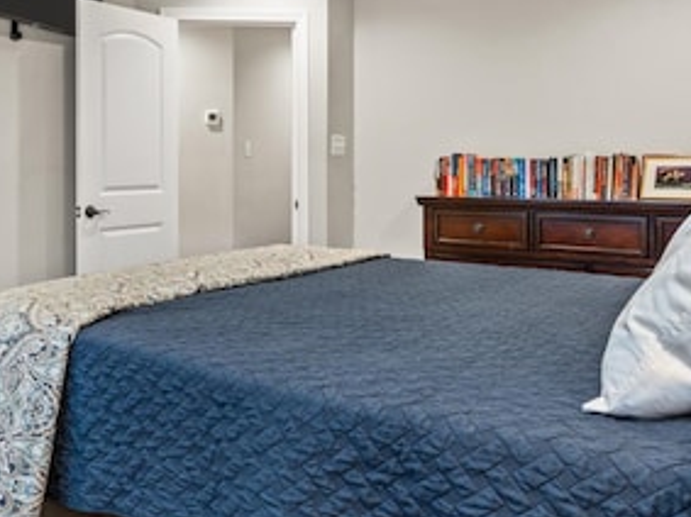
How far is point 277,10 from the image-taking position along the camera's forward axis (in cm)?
427

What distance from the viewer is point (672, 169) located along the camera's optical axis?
12.9 ft

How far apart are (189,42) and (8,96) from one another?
7.93 ft

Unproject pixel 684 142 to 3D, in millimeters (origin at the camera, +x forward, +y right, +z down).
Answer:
(4019, 1592, -587)

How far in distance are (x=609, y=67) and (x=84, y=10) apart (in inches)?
106

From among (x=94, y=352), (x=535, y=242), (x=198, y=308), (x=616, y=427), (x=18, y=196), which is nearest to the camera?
(x=616, y=427)

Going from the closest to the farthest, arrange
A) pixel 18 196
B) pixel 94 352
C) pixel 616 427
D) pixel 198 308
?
pixel 616 427, pixel 94 352, pixel 198 308, pixel 18 196

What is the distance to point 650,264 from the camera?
3.77 m

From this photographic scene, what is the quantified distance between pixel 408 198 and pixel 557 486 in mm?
3661

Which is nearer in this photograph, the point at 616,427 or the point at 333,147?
the point at 616,427

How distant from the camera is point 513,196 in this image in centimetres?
422

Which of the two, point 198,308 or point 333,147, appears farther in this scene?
point 333,147

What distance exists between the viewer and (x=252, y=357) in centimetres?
139

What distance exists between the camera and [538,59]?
4.29 meters

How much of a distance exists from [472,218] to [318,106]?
1075 millimetres

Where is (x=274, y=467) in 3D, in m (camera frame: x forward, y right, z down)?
(1.23, -0.12, 0.32)

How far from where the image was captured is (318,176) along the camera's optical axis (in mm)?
4465

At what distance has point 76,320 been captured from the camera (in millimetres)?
1508

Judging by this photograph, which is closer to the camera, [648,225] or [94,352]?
[94,352]

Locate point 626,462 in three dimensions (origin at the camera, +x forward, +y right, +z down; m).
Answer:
(1.05, 0.33, 0.24)

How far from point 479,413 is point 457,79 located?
3.59 meters

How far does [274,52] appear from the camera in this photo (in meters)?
5.74

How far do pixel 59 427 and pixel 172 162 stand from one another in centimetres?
282
